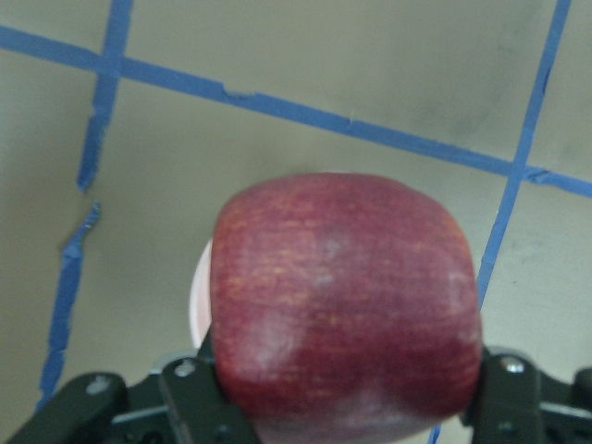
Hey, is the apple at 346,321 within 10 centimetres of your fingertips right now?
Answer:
yes
